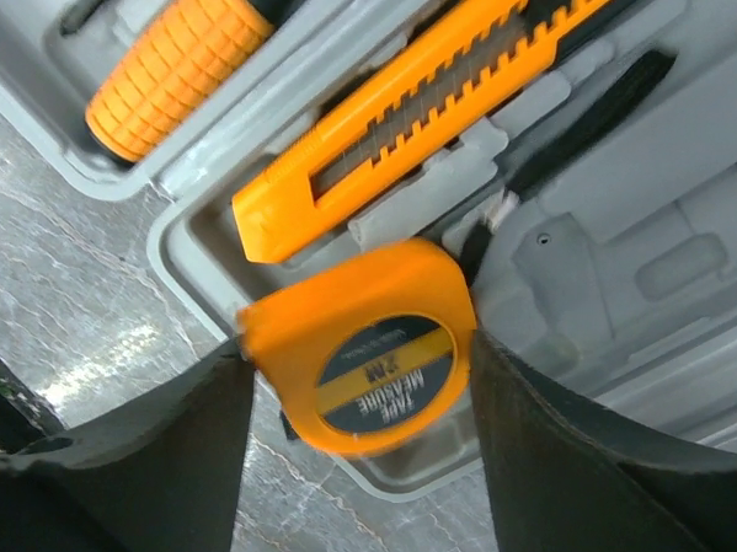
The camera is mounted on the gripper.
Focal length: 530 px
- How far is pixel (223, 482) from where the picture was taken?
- 10.4 cm.
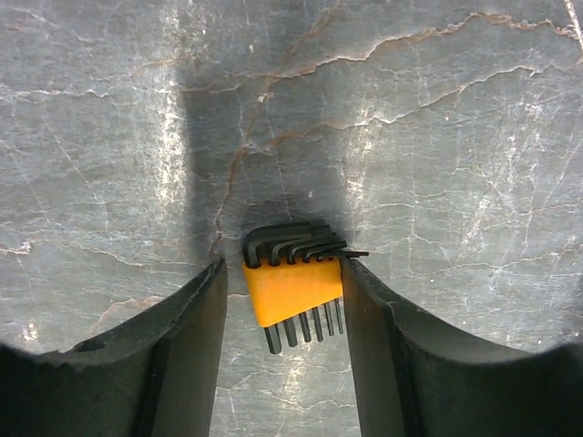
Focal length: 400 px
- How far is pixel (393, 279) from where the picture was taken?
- 15.9 cm.
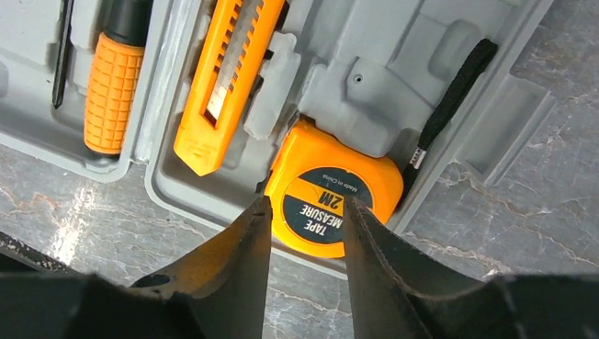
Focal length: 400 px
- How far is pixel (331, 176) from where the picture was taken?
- 17.3 cm.
